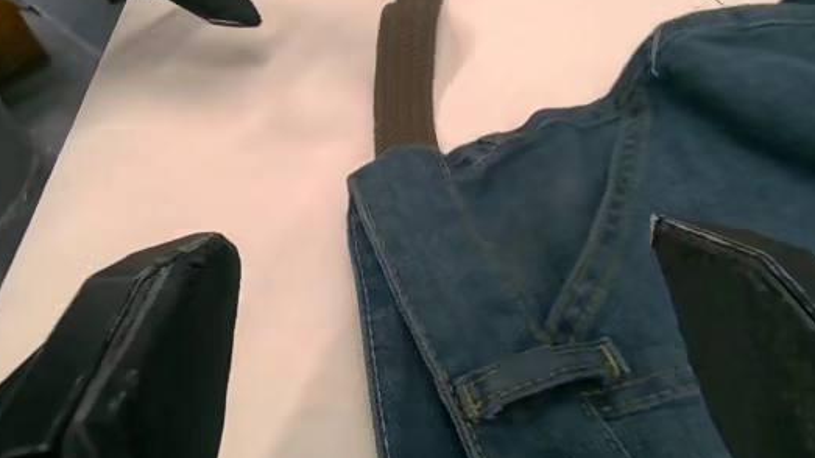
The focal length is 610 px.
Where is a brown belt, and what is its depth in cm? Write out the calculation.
Location: (409, 21)
Edges: (378, 30), (436, 36)
Span in the image = sqrt((436 - 378)^2 + (36 - 30)^2) = 58 px
Physical span: about 3.4 cm
Distance = focal length * physical span / span in the image = 610 * 3.4 / 58 = 35.8 cm
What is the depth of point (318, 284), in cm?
23.3
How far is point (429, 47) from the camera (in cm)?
32.5
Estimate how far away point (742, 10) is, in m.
0.27
